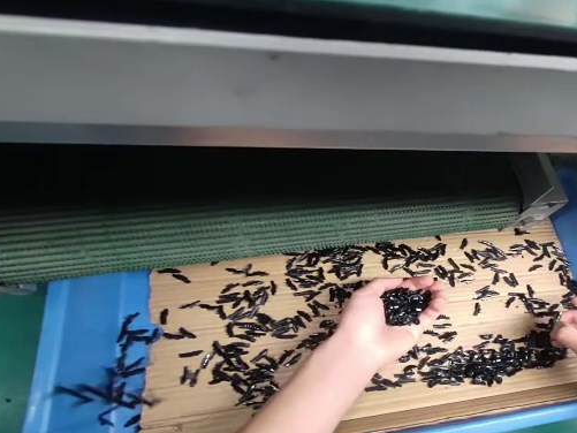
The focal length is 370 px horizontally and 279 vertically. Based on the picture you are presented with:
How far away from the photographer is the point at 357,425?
303 mm

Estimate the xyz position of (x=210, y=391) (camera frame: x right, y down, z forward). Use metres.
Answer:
(-0.078, 0.229, 0.380)

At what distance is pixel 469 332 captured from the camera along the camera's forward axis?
1.183ft

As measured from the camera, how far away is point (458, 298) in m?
0.387

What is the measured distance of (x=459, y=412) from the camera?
0.283 m

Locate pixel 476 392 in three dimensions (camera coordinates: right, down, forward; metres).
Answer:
(0.180, 0.239, 0.311)

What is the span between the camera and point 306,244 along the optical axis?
1.097 ft

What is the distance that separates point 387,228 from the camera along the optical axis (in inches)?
12.62

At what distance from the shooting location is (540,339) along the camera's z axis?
33.6cm

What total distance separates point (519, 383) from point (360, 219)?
28.6 centimetres

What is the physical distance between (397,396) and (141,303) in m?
0.300

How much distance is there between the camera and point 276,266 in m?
0.446

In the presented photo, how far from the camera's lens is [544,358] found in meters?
0.324

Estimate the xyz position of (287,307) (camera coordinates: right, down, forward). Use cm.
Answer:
(-0.4, 13.2, 41.7)

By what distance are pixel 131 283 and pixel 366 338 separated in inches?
10.91
